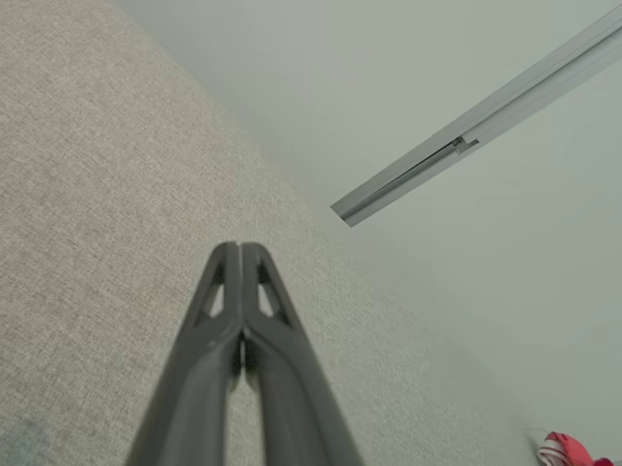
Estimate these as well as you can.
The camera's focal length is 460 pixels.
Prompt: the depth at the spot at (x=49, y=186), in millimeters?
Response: 199 millimeters

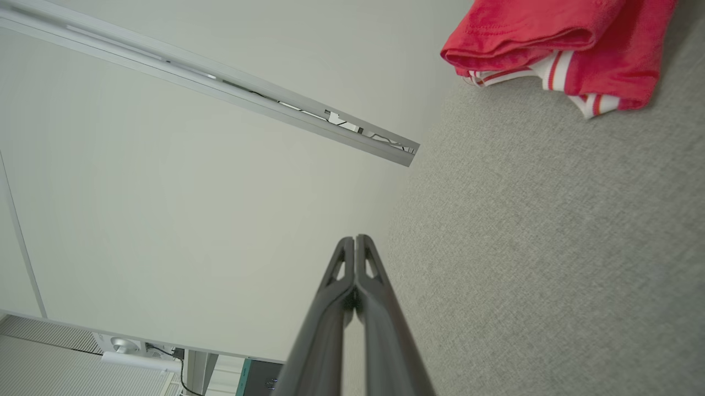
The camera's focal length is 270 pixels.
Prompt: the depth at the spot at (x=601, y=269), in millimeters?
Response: 129 millimeters

